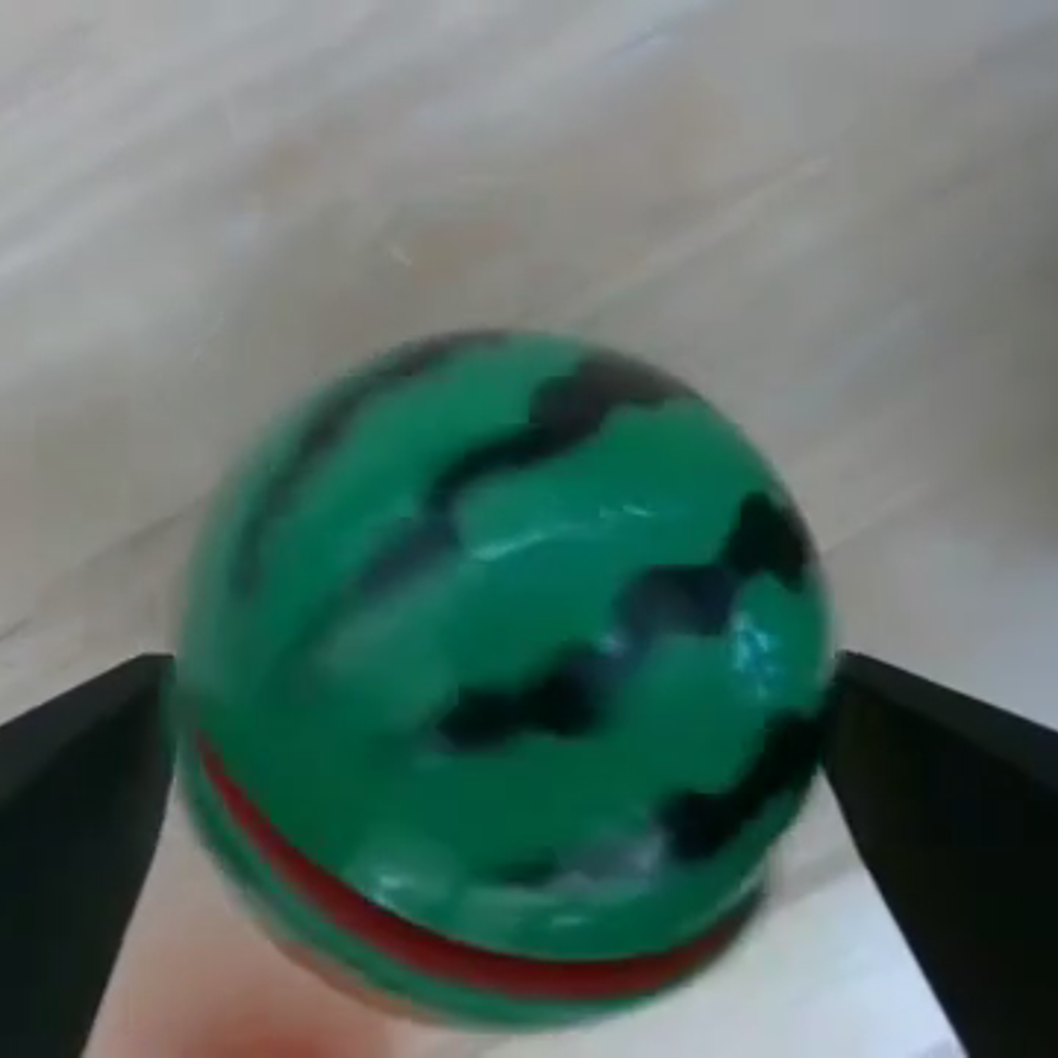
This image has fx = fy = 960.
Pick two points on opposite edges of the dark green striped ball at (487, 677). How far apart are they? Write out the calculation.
True span ≈ 6.4 cm
Edge pixels: (182, 628), (823, 731)
Span in the image = √((823 − 182)² + (731 − 628)²) = 649 px
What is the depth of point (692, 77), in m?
0.103
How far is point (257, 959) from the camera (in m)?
0.136
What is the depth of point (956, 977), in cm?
8.4
